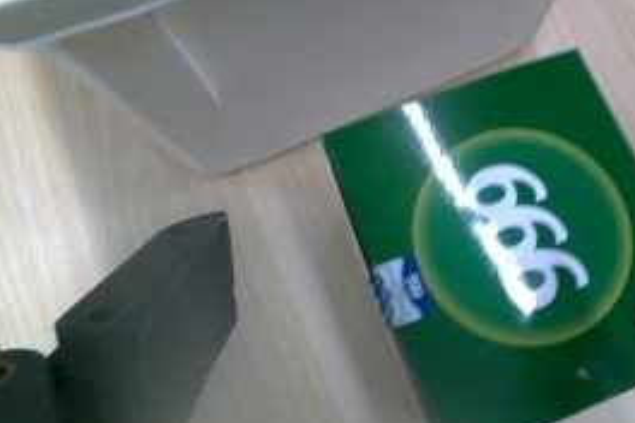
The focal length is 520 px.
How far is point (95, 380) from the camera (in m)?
0.064
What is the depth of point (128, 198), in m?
0.210
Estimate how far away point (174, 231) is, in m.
0.089
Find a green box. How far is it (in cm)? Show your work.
Pixel: (503, 205)
Edge pixels: (454, 89), (581, 408)
Apparent span = sqrt((581 - 454)**2 + (408 - 89)**2) = 343 px
Real span ~ 8.3 cm
Distance from the camera = focal length * real span / apparent span = 520 * 8.3 / 343 = 12.6 cm
